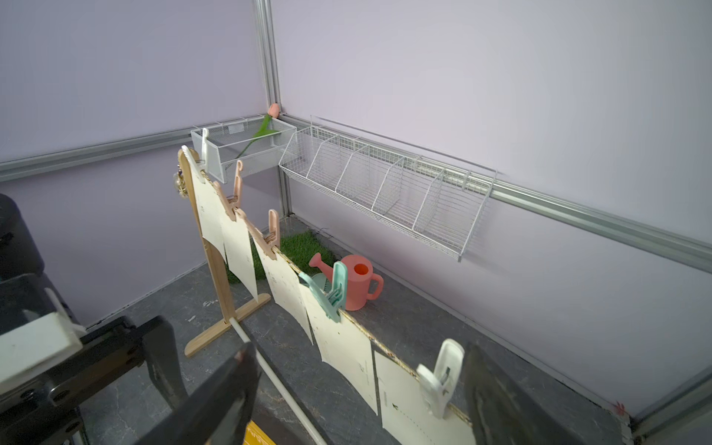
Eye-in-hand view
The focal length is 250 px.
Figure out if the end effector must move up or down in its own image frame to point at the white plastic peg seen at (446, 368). Down.
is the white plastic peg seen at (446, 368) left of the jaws No.
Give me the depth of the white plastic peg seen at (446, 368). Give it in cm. ~15.7 centimetres.
